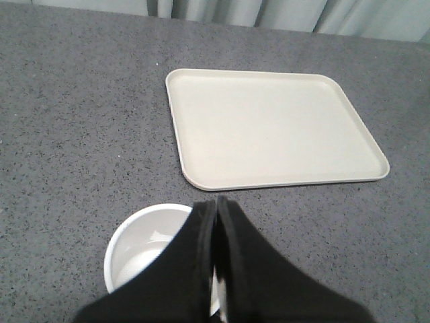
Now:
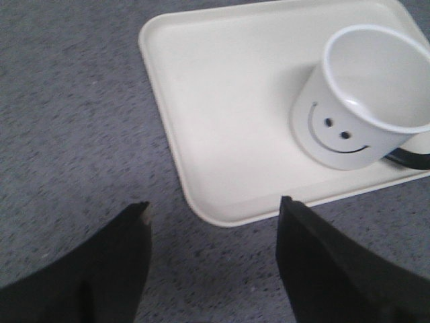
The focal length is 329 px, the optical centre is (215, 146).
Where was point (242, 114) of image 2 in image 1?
[226, 133]
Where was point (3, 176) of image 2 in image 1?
[65, 141]
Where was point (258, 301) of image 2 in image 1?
hidden
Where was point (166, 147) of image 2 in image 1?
[173, 143]
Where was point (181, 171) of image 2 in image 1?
[181, 155]
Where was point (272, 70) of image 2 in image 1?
[249, 112]
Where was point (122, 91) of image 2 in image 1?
[149, 107]
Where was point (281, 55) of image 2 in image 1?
[256, 104]
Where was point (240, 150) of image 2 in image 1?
[222, 153]
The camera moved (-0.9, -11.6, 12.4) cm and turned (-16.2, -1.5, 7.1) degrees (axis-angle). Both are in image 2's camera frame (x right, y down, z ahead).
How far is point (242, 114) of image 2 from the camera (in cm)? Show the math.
Match in image 1: (226, 133)
Lens distortion: small
Without the rotation = (226, 133) rotated by (16.2, 1.5, -7.1) degrees = (228, 34)
Shift in y = 34 - 114 = -80 px
Pixels from centre = 34 - 146 = -112 px
Depth = (focal length * move down - pixels from centre * move ahead) / shift = (329 * (-11.6) - (-112) * 12.4) / (-80) = (-3816.4 - (-1388.8)) / (-80) = -2427.6 / (-80) = 30.3 cm
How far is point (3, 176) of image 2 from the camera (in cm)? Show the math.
Match in image 1: (65, 141)
Lens distortion: small
Without the rotation = (65, 141) rotated by (16.2, 1.5, -7.1) degrees = (65, 65)
Shift in y = 65 - 176 = -111 px
Pixels from centre = 65 - 146 = -81 px
Depth = (focal length * move down - pixels from centre * move ahead) / shift = (329 * (-11.6) - (-81) * 12.4) / (-111) = (-3816.4 - (-1004.4)) / (-111) = -2812 / (-111) = 25.3 cm
